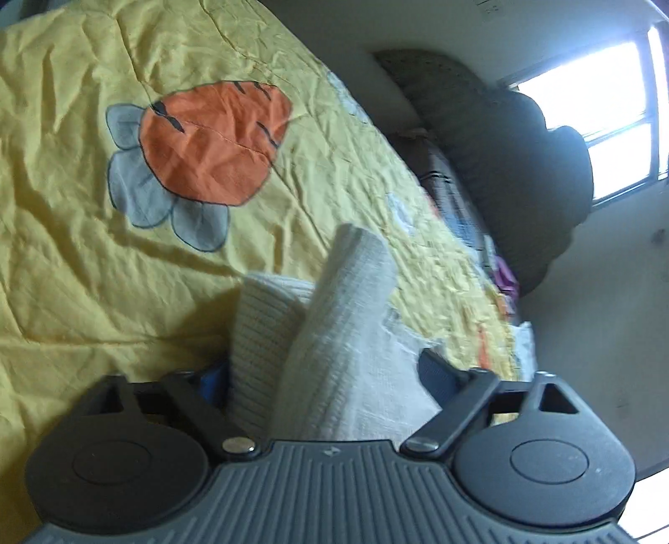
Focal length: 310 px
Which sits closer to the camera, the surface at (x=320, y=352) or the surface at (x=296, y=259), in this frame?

That would be the surface at (x=320, y=352).

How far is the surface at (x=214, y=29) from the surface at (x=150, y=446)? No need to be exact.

329 millimeters

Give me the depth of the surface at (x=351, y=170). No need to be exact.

About 340 millimeters from the camera.

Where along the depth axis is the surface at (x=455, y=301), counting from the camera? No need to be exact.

Approximately 498 millimeters.

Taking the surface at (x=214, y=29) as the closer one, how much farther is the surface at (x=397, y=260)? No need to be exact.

138 millimeters behind.

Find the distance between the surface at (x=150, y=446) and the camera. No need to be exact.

Maybe 54 millimeters.

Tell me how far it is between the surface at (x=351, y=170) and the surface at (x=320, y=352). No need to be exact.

Approximately 276 millimeters.

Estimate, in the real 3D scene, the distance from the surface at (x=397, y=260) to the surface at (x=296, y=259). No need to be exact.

approx 177 millimeters

